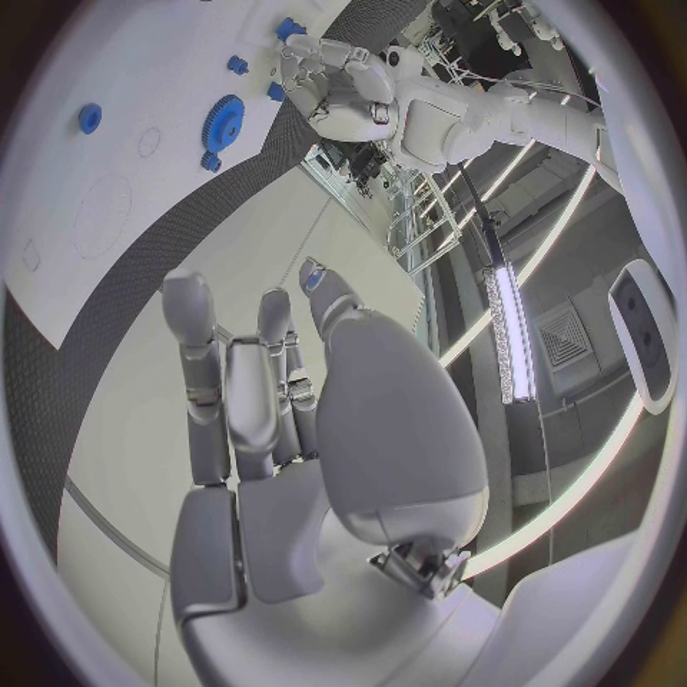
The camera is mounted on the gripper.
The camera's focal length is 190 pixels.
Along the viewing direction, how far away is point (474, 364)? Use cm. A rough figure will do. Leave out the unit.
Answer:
209
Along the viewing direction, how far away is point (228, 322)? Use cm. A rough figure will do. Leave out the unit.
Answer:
110
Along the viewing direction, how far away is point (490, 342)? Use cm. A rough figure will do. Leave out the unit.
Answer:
199
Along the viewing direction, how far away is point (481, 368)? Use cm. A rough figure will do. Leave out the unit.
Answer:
200
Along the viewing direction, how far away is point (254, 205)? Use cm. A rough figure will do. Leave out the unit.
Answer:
108
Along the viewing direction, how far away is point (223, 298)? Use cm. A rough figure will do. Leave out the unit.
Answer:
106
